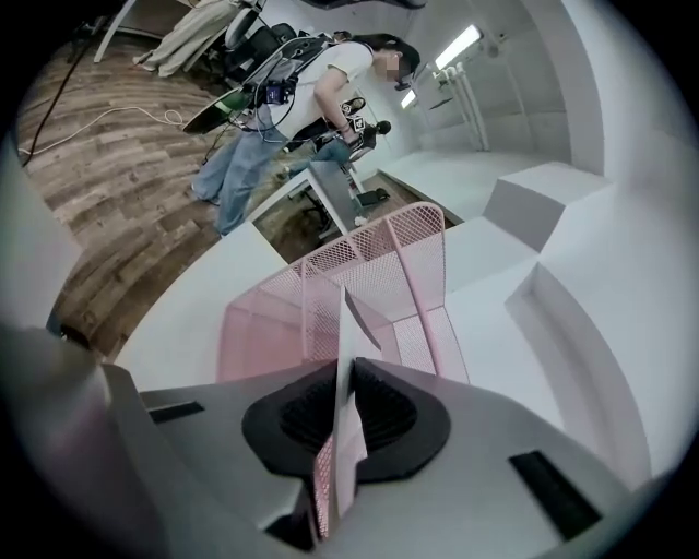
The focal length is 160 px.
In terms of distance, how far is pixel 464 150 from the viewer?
2.12 meters

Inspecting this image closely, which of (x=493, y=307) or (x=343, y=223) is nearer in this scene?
(x=493, y=307)

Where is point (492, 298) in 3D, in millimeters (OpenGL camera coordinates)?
(554, -81, -523)

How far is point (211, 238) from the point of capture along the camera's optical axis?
2.935 ft

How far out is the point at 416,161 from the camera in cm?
299.6

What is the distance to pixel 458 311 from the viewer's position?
564 mm

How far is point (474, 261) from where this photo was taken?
55.2 centimetres

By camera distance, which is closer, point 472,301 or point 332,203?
point 472,301

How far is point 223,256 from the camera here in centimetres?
23.3

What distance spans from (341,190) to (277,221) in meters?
0.80

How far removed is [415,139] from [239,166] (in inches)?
234.45

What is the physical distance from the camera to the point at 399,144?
4423mm

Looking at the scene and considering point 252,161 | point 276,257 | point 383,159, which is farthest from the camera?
point 383,159

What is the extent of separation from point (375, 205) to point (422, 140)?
13.774ft

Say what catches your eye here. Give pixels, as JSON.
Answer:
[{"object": "organizer", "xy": [406, 254]}, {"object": "notebook", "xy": [345, 329]}]

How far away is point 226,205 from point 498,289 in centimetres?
139.3

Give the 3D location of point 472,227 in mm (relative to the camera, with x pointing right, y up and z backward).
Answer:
(610, 251, -693)

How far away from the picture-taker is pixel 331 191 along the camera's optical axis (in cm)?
105.2
